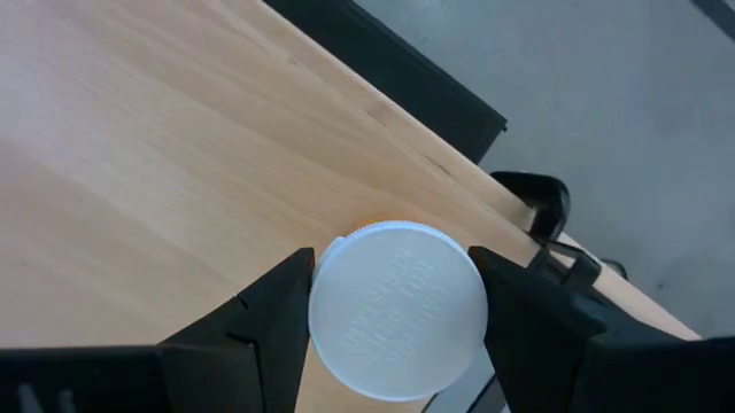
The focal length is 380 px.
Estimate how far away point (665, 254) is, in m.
1.251
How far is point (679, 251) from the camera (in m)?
1.258
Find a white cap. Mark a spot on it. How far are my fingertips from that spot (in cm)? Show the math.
Where the fingertips would meet: at (400, 269), depth ≈ 10.9 cm
White cap: at (395, 310), depth ≈ 8.5 cm
Forward = object depth − fingertip depth = 8.5 − 10.9 = -2.4 cm
Right of the fingertips ≈ -0.3 cm
Down from the fingertips ≈ 0.5 cm
Straight-line distance = √(forward² + right² + down²) = √((-2.4)² + (-0.3)² + 0.5²) = 2.5 cm
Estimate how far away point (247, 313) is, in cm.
6.7
